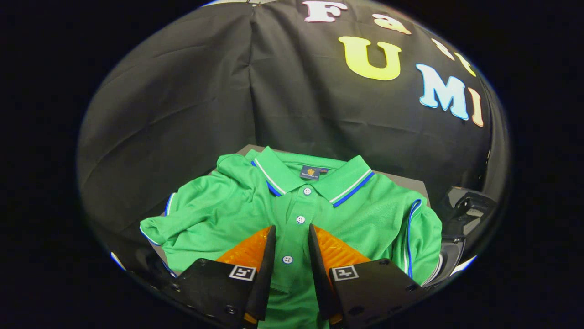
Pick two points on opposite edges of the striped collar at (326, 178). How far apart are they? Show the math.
True span ≈ 14.8 cm
Opposite edges: (261, 172), (365, 183)
Span in pixels = √((365 − 261)² + (183 − 172)²) = 105 px
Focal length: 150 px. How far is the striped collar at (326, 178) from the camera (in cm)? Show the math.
Distance from the camera = focal length × true span ÷ span in pixels = 150 × 14.8 ÷ 105 = 21.1 cm
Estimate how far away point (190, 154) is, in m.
0.53
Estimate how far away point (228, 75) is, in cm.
49.7
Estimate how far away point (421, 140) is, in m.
0.57
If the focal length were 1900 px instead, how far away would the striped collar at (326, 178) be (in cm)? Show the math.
Distance from the camera = focal length × true span ÷ span in pixels = 1900 × 14.8 ÷ 105 = 267.8 cm
